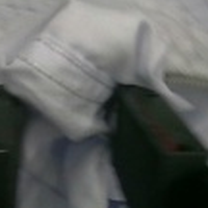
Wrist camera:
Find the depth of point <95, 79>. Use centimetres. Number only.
10.2

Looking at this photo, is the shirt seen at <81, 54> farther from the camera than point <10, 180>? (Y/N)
Y.

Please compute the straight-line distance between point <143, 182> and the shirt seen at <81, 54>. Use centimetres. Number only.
3.4

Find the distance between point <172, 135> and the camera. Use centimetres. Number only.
8.1

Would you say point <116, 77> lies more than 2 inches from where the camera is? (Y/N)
Y.

